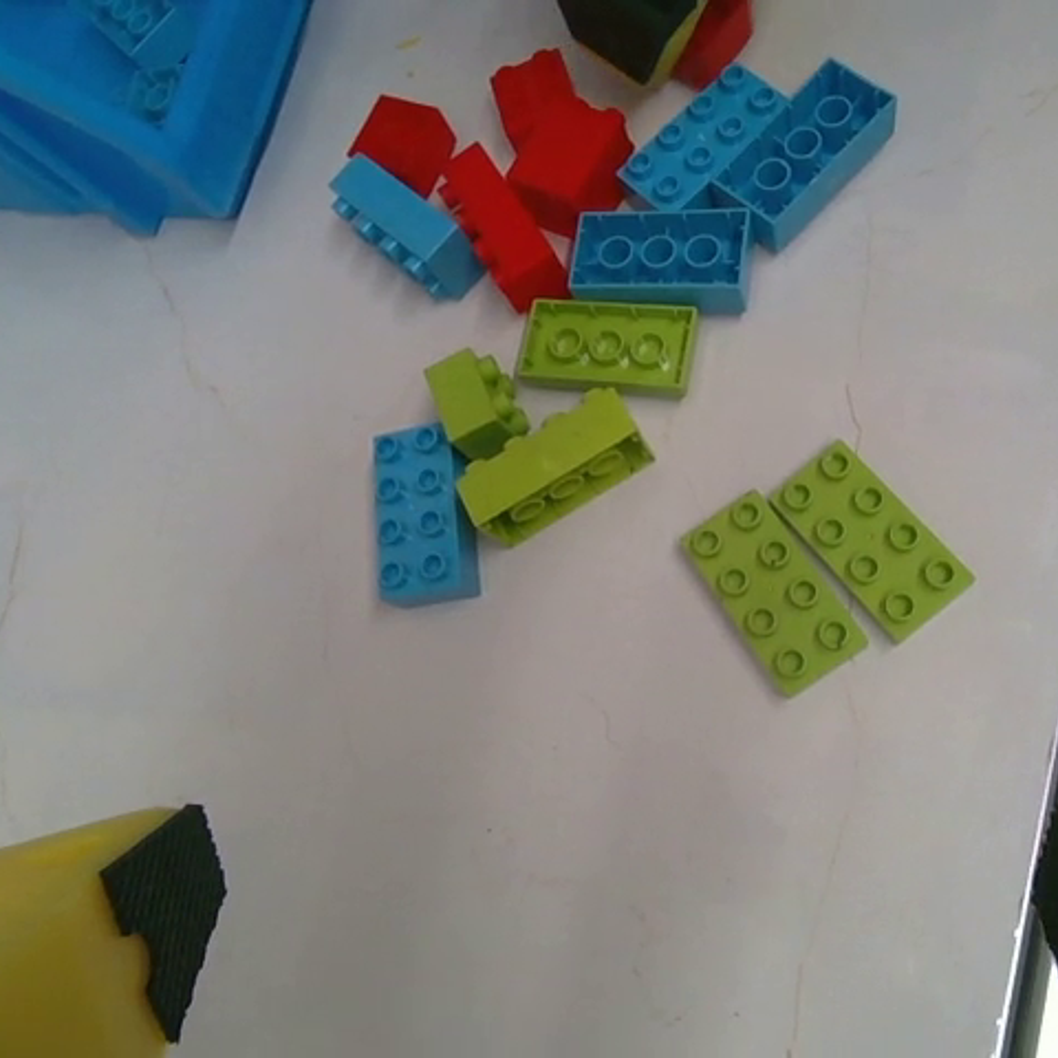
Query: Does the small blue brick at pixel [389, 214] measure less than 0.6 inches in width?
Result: No
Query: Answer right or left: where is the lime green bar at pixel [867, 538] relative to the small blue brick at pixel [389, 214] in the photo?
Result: Right
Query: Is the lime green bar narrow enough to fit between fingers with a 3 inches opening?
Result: Yes
